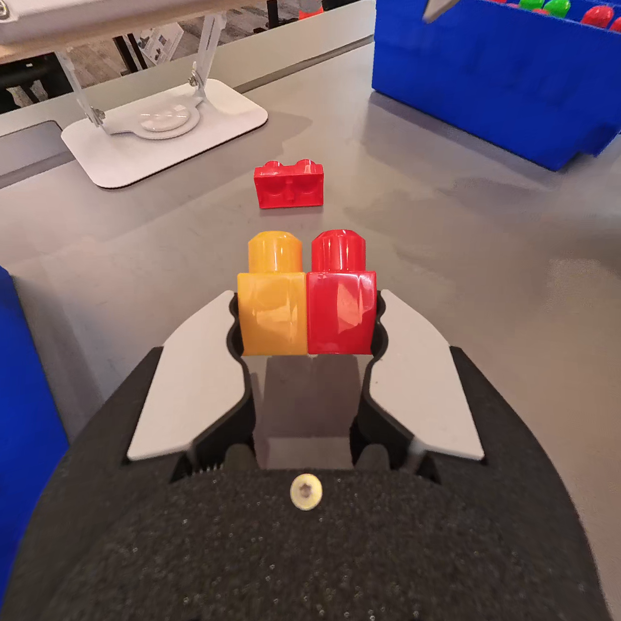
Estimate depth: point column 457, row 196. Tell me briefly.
10.4 in from the camera.
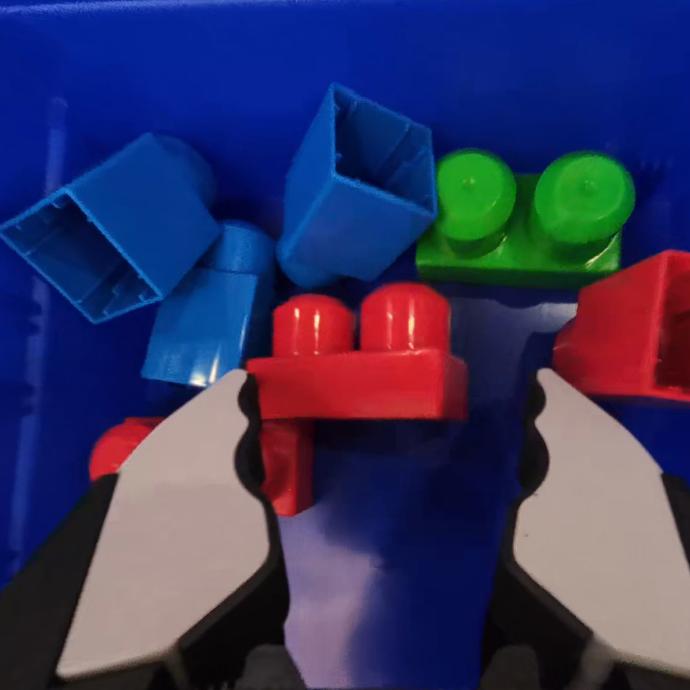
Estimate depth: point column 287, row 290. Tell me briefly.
7.0 in from the camera.
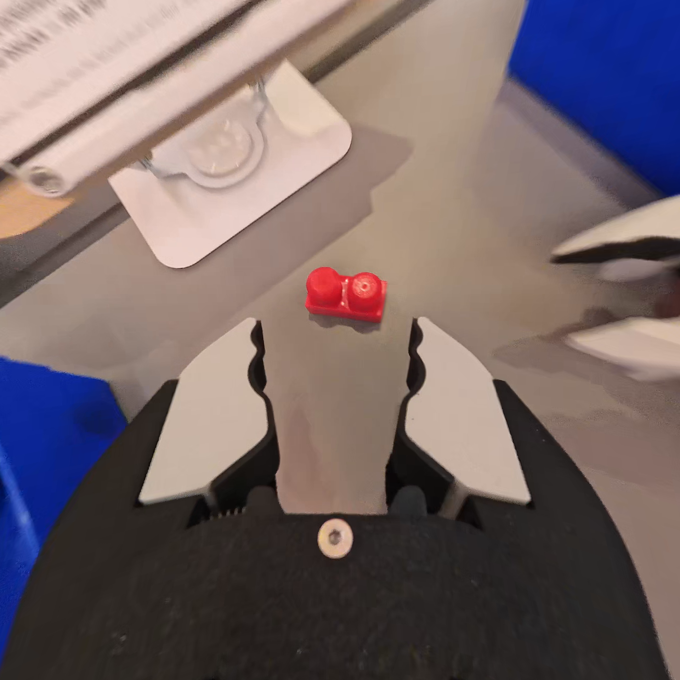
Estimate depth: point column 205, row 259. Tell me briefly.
10.8 in from the camera.
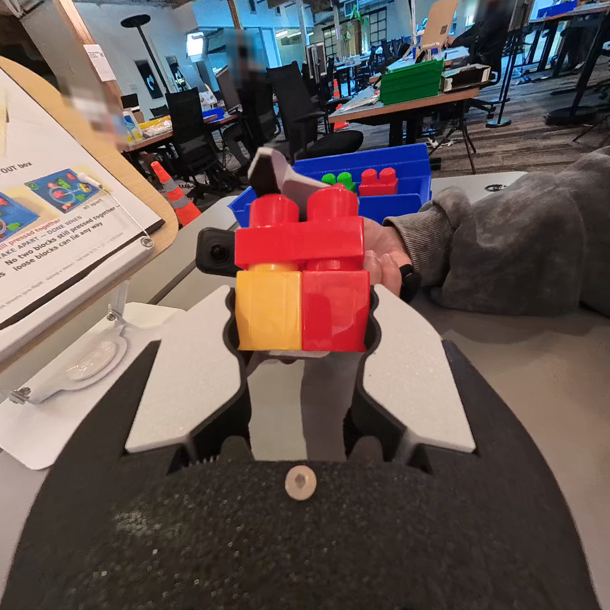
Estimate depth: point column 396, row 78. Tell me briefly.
50.7 in from the camera.
